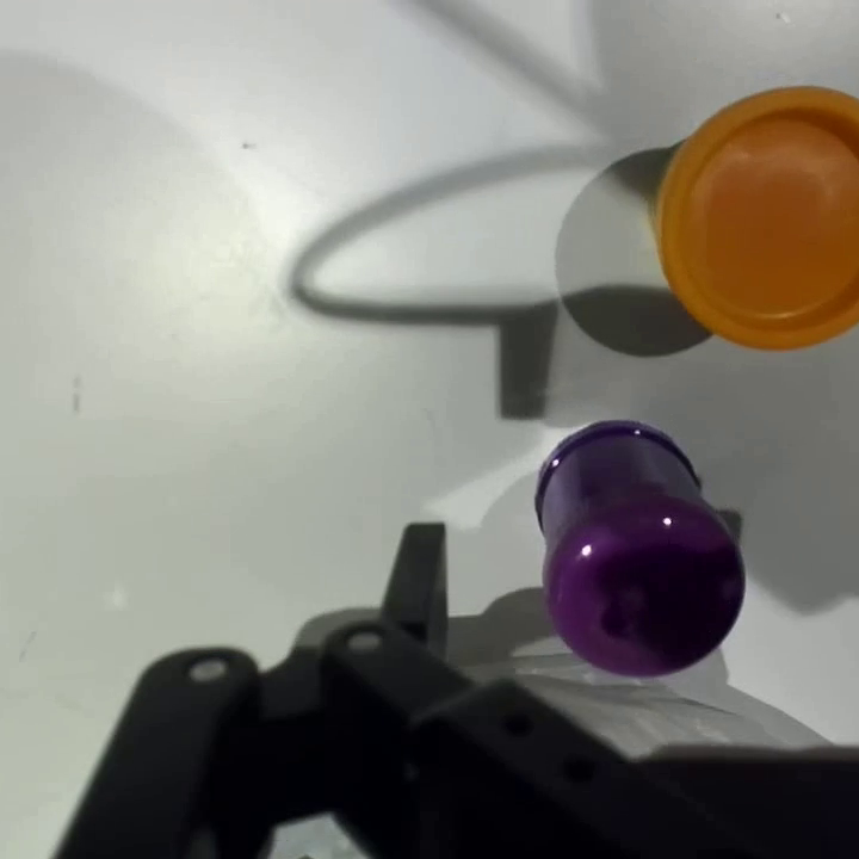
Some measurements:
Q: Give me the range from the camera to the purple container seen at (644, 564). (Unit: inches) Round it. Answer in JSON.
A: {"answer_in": 8}
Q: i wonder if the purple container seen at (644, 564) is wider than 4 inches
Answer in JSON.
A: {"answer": false}
